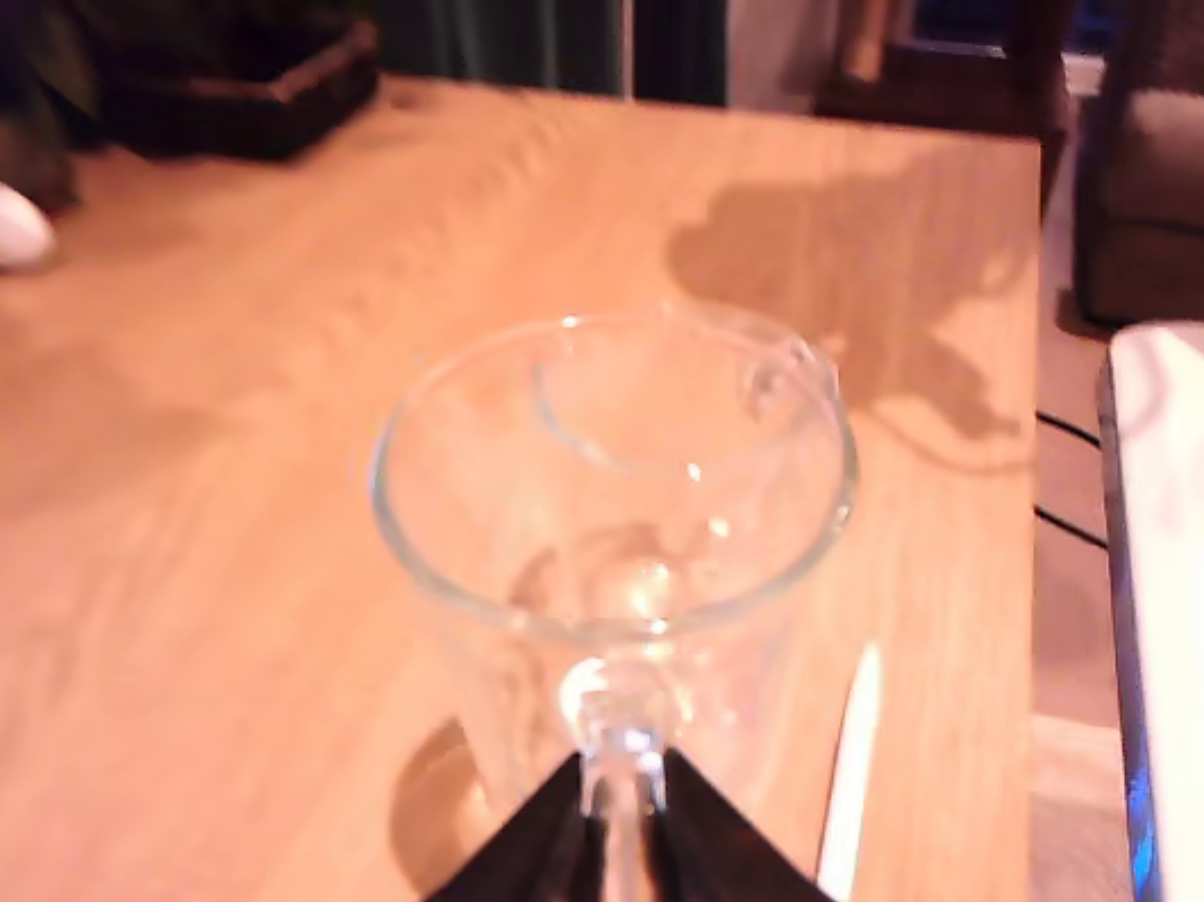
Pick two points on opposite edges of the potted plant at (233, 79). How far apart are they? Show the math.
Physical size ~ 15.5 cm
Edge pixels: (94, 79), (375, 79)
Size in pixels = 375 - 94 = 281 px
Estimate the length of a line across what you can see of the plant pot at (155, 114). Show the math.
Physical size ~ 15.5 cm
Edge pixels: (106, 125), (377, 78)
Size in pixels = sqrt((377 - 106)**2 + (125 - 78)**2) = 275 px
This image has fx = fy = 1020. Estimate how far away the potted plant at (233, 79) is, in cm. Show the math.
Depth = focal length * physical size / size in pixels = 1020 * 15.5 / 281 = 56.3 cm
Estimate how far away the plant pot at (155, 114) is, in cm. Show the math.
Depth = focal length * physical size / size in pixels = 1020 * 15.5 / 275 = 57.5 cm
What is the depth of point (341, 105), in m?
0.597
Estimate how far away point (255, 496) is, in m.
0.361
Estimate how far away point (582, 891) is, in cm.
11.0
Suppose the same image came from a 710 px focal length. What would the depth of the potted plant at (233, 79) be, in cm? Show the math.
Depth = focal length * physical size / size in pixels = 710 * 15.5 / 281 = 39.2 cm
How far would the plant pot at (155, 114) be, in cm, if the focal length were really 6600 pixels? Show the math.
Depth = focal length * physical size / size in pixels = 6600 * 15.5 / 275 = 372.0 cm
